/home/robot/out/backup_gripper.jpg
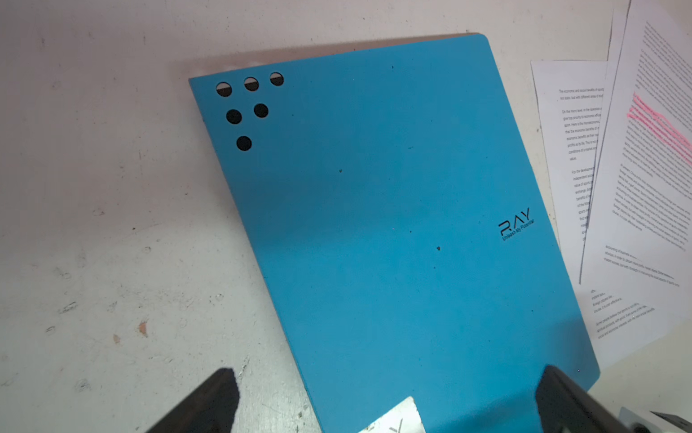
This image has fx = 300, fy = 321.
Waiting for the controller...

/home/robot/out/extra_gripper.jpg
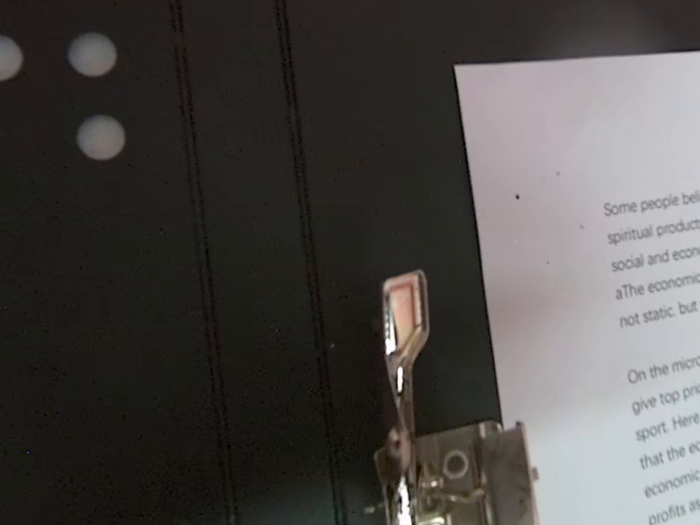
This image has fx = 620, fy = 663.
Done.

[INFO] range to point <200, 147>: 13.3 cm
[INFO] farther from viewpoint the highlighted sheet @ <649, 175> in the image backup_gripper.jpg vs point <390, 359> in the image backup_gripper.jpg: the highlighted sheet @ <649, 175> in the image backup_gripper.jpg
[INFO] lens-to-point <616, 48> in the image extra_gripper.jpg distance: 14.4 cm
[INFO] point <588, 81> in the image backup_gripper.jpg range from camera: 29.0 cm
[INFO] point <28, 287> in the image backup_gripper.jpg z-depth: 17.0 cm
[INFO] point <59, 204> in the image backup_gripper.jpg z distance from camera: 17.5 cm
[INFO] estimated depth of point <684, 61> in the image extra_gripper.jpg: 14.6 cm
